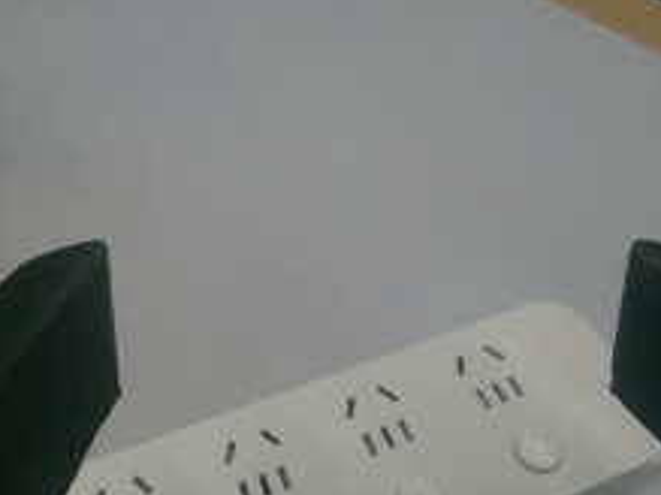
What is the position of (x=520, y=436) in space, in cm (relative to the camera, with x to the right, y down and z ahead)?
(6.1, 6.1, 21.6)

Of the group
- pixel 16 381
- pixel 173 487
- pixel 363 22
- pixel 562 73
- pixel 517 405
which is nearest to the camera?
pixel 16 381

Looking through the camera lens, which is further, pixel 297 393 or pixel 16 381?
pixel 297 393

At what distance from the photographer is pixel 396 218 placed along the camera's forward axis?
0.325 m

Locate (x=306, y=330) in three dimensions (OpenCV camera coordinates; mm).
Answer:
(-11, 35, 280)

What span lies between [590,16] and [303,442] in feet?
1.298

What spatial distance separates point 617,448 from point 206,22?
365 mm

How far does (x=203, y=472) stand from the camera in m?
0.205

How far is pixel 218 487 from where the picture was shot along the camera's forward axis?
0.202m

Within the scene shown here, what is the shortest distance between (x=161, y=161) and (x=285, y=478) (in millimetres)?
202

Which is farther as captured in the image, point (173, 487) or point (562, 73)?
point (562, 73)

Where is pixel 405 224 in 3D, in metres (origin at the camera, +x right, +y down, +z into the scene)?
(0.036, -0.011, 0.323)

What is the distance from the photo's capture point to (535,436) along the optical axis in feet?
0.708

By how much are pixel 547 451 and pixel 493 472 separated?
0.019 metres

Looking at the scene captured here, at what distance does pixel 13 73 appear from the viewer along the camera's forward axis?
1.319ft

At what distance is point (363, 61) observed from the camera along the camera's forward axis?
0.417m

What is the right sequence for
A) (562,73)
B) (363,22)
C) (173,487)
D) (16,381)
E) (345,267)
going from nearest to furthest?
(16,381) < (173,487) < (345,267) < (562,73) < (363,22)

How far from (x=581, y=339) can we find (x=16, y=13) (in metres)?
0.426

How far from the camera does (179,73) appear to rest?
1.331ft

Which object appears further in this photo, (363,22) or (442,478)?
(363,22)

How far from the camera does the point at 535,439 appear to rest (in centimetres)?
21.5

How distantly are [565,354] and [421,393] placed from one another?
55mm

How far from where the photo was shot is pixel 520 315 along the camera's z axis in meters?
0.248
